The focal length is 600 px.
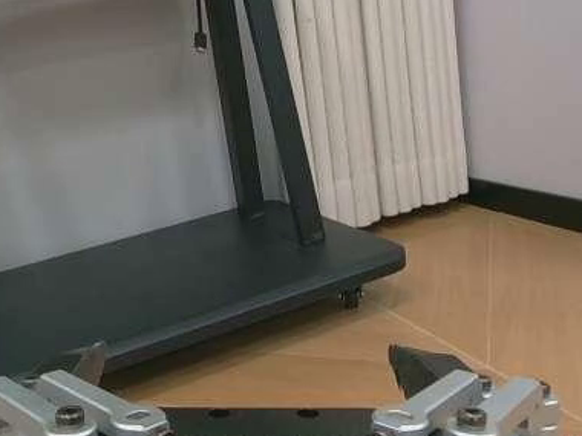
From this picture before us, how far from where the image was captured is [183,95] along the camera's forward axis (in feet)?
3.717

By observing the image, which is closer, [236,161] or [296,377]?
[296,377]

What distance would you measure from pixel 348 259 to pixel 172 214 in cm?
43.5

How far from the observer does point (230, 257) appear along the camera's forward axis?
93.9 cm

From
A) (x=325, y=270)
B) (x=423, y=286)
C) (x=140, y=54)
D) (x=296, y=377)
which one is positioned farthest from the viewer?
(x=140, y=54)

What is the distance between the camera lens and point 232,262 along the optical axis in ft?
3.011

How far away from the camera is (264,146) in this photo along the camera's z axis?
1163 millimetres

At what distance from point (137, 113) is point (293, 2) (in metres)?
0.346

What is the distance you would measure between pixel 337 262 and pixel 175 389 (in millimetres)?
288

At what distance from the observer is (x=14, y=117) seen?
3.271 feet

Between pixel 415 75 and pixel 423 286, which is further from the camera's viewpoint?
pixel 415 75

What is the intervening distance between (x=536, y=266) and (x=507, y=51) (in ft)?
1.355

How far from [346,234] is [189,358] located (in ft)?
1.052

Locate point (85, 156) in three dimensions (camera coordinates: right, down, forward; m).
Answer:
(-0.378, -0.113, 1.067)

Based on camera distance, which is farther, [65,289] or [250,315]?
[65,289]

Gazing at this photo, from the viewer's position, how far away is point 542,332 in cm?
80.2

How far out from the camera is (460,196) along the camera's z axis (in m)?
1.346

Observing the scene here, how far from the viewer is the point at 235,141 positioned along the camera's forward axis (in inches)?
42.64

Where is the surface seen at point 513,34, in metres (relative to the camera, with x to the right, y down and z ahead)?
(0.396, -0.330, 1.123)

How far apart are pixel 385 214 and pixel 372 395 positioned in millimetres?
564

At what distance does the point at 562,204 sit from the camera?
44.42 inches

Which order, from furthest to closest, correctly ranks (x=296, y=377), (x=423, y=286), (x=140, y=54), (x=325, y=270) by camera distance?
1. (x=140, y=54)
2. (x=423, y=286)
3. (x=325, y=270)
4. (x=296, y=377)

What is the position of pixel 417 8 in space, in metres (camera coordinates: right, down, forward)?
(0.233, -0.392, 1.151)
